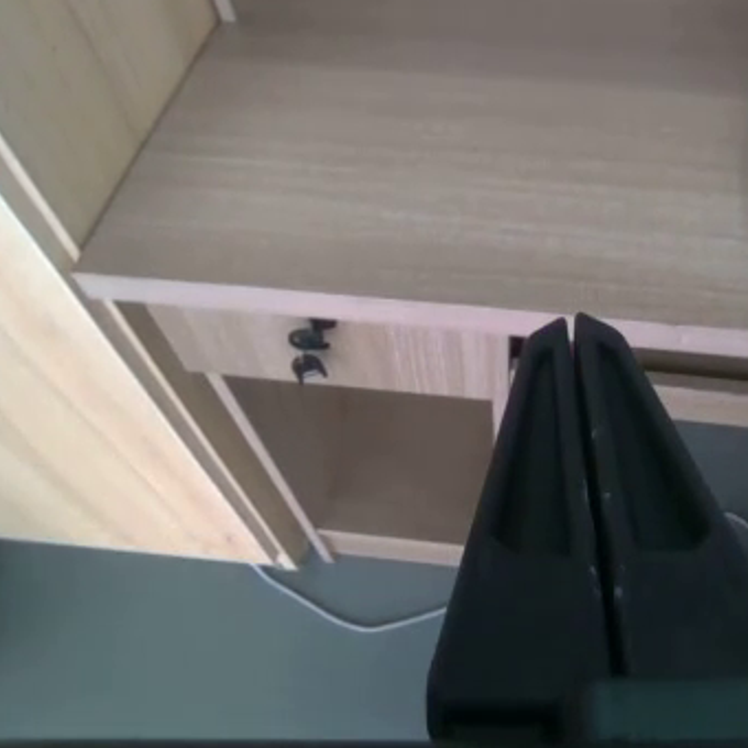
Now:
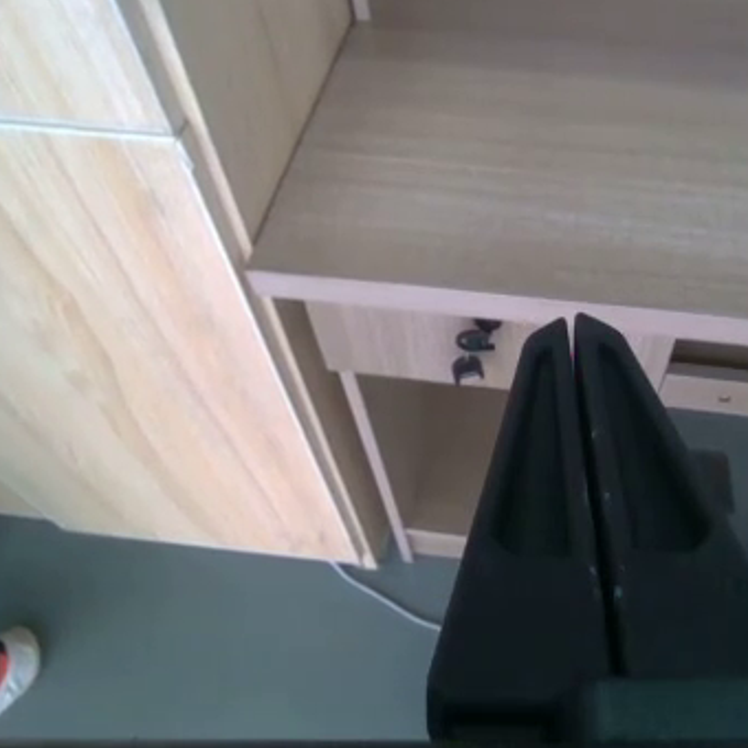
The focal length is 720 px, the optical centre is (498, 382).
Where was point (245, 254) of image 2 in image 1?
[71, 257]
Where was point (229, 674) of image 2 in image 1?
[145, 678]
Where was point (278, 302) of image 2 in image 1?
[120, 305]
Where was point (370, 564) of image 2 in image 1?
[289, 565]
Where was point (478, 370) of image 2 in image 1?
[319, 368]
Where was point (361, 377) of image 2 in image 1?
[229, 379]
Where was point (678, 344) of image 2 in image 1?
[524, 340]
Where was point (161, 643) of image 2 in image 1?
[78, 648]
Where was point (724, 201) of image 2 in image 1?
[559, 197]
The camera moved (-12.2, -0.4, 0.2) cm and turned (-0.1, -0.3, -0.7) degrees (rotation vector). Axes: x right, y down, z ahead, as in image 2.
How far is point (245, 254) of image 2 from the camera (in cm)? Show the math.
In image 1: (71, 257)
Lens distortion: small
Without the rotation = (71, 257) rotated by (0.1, 0.3, 0.7) degrees = (78, 251)
Disparity in x = 78 - 245 = -167 px
Pixels from centre = 78 - 498 = -420 px
Depth = (focal length * move right - pixels from centre * move ahead) / disparity = (720 * (-12.2) - (-420) * 0.2) / (-167) = (-8784 - (-84)) / (-167) = -8700 / (-167) = 52.1 cm
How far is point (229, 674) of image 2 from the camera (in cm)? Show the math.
In image 1: (145, 678)
Lens distortion: small
Without the rotation = (145, 678) rotated by (0.1, 0.3, 0.7) degrees = (146, 671)
Disparity in x = 146 - 229 = -83 px
Pixels from centre = 146 - 498 = -352 px
Depth = (focal length * move right - pixels from centre * move ahead) / disparity = (720 * (-12.2) - (-352) * 0.2) / (-83) = (-8784 - (-70.4)) / (-83) = -8713.6 / (-83) = 105.0 cm
